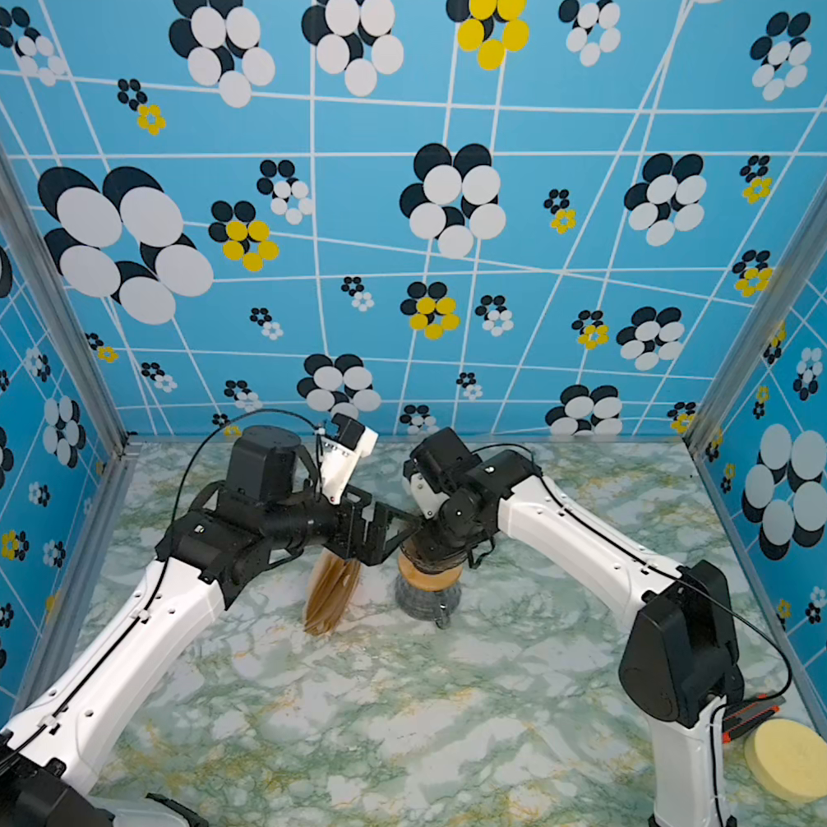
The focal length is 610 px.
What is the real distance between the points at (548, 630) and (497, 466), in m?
0.42
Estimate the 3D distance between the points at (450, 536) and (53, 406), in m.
0.74
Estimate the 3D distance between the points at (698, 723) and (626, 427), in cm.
81.1
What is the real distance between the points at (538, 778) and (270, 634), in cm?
44.6
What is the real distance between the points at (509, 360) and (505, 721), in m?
0.64
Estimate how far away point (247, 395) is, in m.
1.19
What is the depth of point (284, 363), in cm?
114.0
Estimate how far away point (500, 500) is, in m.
0.63
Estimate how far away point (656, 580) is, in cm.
53.1
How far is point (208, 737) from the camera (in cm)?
86.3
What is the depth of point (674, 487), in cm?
115.1
